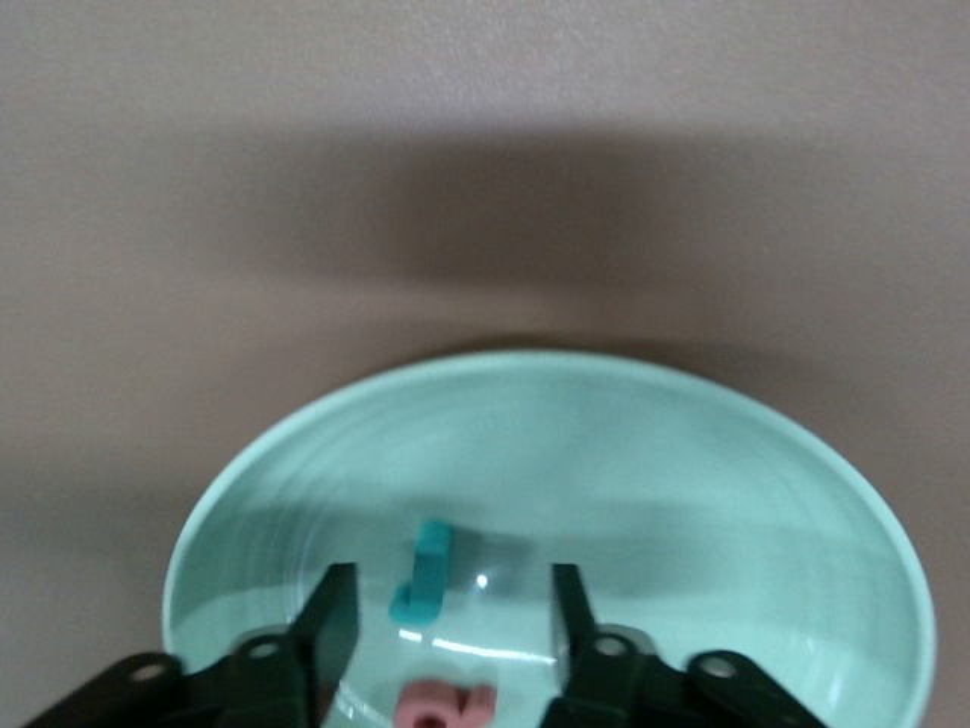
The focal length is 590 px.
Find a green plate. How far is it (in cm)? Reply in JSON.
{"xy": [684, 487], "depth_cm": 15.1}
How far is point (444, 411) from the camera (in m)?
0.144
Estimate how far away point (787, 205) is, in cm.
12.7
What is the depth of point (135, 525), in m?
0.174
